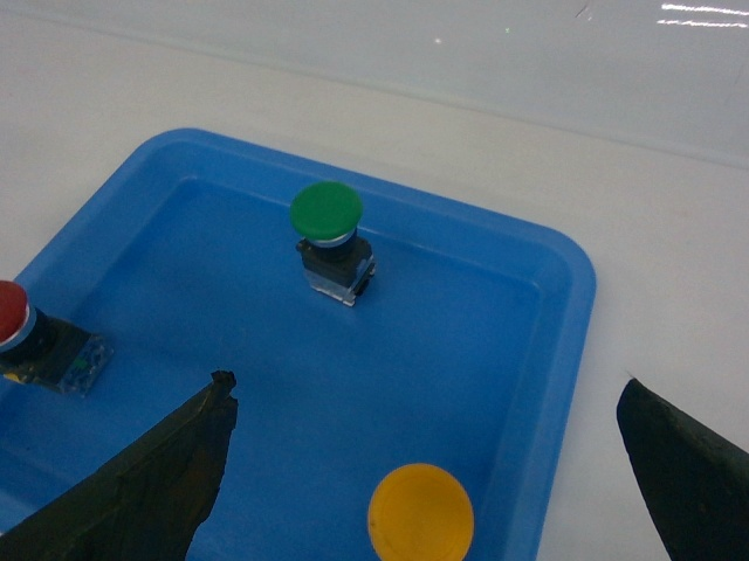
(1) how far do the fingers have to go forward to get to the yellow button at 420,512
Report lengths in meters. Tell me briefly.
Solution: 0.032m ahead.
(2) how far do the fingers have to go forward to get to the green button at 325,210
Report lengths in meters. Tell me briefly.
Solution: 0.157m ahead.
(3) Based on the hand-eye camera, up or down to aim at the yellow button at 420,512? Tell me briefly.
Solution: Down, in the camera frame.
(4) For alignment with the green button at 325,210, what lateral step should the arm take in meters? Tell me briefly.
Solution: Should be 0.042m left.
